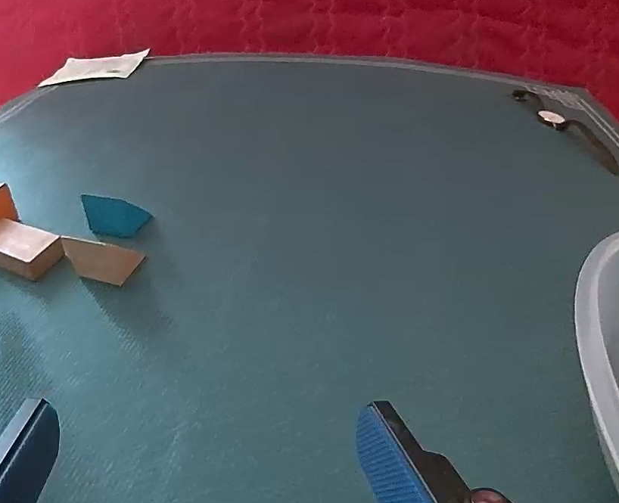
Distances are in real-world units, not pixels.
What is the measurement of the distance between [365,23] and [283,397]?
0.550 m

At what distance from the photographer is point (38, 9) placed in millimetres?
604

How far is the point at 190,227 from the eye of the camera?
0.260m

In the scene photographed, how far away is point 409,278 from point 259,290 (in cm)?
7.4

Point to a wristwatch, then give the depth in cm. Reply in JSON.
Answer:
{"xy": [562, 125], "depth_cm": 41.3}

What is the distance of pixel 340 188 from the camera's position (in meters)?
0.300

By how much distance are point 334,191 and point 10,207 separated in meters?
0.209

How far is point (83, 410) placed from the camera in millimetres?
156

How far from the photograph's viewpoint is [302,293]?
21.7cm

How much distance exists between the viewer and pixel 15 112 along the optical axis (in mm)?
462

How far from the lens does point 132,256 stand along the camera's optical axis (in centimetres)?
21.8

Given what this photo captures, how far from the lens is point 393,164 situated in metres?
0.331

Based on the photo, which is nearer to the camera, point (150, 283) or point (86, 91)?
point (150, 283)

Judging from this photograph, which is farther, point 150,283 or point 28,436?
point 150,283

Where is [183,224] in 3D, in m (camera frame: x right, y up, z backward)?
(-0.072, 0.016, -0.263)

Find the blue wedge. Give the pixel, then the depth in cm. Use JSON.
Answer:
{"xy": [112, 212], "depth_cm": 24.5}

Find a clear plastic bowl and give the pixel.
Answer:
(605,340)

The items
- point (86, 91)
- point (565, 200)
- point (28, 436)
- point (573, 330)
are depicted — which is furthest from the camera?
point (86, 91)

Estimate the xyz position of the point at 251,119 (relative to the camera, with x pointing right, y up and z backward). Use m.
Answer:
(-0.048, 0.117, -0.400)
